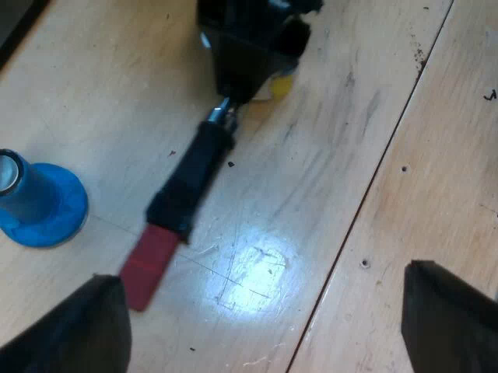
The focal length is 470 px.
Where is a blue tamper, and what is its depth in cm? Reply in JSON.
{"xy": [39, 202], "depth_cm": 24.9}
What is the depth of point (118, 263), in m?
0.286
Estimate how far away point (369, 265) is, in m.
0.299
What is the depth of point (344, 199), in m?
0.309
